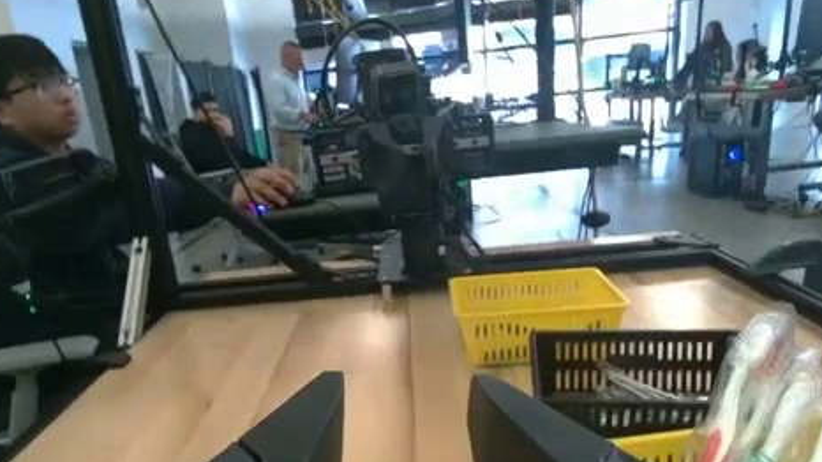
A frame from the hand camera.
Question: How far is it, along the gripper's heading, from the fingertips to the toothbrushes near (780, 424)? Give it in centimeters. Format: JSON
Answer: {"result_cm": 16.2}

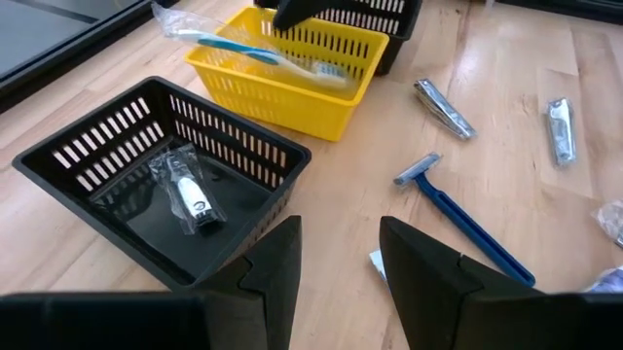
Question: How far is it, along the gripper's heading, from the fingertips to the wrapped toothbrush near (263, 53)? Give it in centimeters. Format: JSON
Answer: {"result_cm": 20.3}

